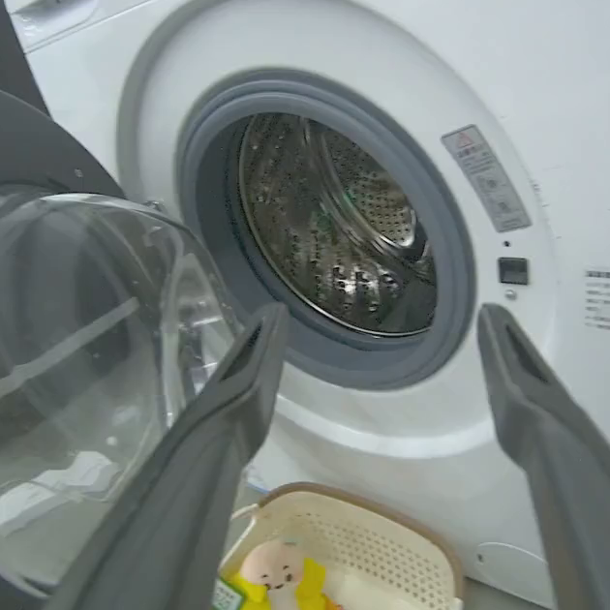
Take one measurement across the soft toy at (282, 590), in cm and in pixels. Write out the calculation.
Physical size ≈ 9.5 cm
Edges: (241, 593), (321, 588)
Apparent size = √((321 − 241)² + (593 − 588)²) = 80 px
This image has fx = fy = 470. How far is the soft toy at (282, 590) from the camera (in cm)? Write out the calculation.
Distance = focal length × physical size ÷ apparent size = 470 × 9.5 ÷ 80 = 55.8 cm
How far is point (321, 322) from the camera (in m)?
0.606
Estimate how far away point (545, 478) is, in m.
0.071
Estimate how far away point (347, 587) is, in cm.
64.5
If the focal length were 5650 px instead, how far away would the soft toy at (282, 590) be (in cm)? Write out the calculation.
Distance = focal length × physical size ÷ apparent size = 5650 × 9.5 ÷ 80 = 670.9 cm
